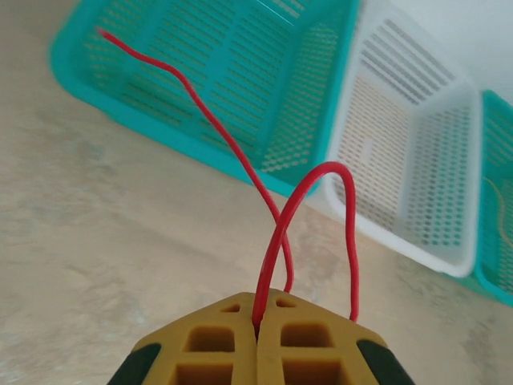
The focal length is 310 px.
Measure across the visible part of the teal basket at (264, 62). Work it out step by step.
Real size ~ 27.8 cm
Edge pixels: (54, 41), (337, 101)
Size in pixels = sqrt((337 - 54)**2 + (101 - 41)**2) = 289 px
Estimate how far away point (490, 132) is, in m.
0.605
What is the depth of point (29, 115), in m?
0.311
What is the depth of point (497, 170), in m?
0.672
